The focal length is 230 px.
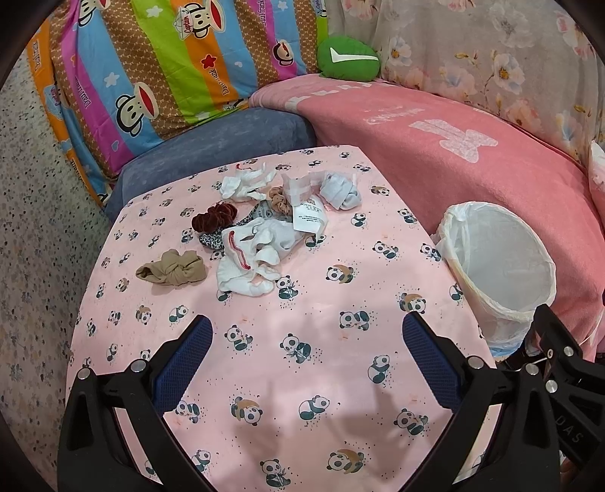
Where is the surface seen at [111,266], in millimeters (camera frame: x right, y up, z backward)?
(-409, -37, -355)

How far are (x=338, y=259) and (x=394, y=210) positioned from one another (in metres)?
0.143

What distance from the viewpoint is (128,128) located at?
62.3 cm

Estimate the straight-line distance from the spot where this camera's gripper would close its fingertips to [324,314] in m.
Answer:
0.142

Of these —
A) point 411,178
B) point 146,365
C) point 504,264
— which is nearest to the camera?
point 146,365

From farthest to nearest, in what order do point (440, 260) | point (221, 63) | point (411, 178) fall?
point (221, 63) → point (411, 178) → point (440, 260)

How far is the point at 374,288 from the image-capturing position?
27.9 centimetres

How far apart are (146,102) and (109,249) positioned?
64.6cm

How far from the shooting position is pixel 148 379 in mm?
59

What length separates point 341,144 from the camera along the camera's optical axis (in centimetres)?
67.4

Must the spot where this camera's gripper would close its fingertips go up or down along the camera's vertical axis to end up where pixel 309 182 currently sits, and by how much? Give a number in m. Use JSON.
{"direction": "up", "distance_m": 0.135}

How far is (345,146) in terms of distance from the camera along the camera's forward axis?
0.546 metres

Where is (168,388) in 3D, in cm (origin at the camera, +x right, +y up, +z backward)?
(-5.2, -5.3, -6.4)

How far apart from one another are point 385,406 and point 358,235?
0.235 meters

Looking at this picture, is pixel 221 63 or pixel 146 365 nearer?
pixel 146 365

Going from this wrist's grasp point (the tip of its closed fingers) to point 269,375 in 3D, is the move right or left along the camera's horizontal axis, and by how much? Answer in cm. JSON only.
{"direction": "left", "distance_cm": 4.2}

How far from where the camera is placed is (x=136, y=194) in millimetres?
545

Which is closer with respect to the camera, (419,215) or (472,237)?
(472,237)

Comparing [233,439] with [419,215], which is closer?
[233,439]

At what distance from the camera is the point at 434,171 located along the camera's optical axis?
452 millimetres

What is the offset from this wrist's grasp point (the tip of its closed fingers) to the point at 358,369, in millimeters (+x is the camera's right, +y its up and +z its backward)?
(54, -93, -88)

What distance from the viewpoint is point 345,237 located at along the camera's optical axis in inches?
13.43

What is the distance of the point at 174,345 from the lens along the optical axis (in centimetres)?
7.9

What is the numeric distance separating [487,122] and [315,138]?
69.1 centimetres

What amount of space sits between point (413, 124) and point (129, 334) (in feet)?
2.532

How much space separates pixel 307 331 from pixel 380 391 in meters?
0.107

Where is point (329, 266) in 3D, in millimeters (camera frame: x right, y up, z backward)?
(29, -24, -308)
